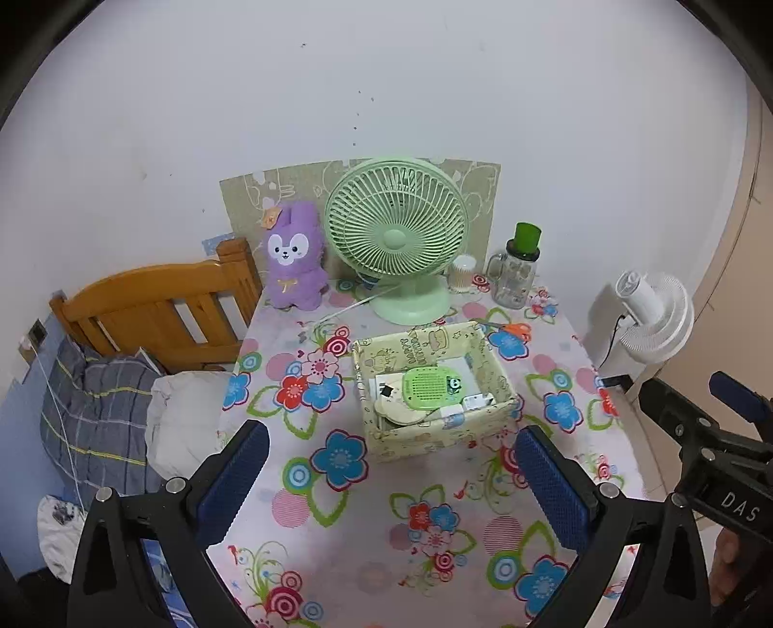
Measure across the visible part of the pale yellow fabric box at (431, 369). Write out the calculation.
Physical size ≈ 17.4 cm
Edge pixels: (423, 328), (446, 446)
Apparent size = √((446 − 423)² + (446 − 328)²) = 120 px
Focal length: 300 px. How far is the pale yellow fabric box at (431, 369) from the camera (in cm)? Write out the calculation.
Depth = focal length × physical size / apparent size = 300 × 17.4 / 120 = 43.5 cm
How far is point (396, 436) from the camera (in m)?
0.324
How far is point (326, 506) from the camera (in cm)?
35.0
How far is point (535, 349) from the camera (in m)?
0.536
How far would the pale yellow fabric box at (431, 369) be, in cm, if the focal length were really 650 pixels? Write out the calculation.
Depth = focal length × physical size / apparent size = 650 × 17.4 / 120 = 94.2 cm
